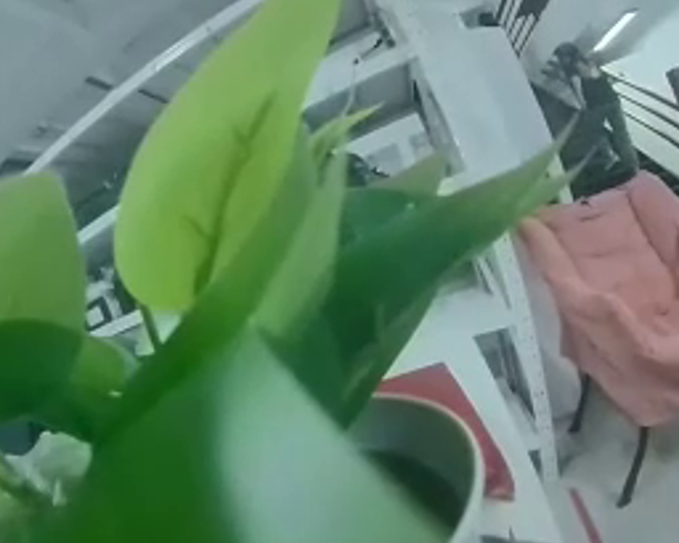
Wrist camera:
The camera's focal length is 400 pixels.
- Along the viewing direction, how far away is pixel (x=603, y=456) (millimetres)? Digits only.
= 1251
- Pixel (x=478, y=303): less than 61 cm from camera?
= No
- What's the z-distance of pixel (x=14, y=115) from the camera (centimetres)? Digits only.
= 220.6
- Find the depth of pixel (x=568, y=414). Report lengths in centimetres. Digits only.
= 150.2
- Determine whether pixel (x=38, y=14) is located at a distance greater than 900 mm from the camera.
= Yes
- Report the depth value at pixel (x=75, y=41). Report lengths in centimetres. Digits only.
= 200.2
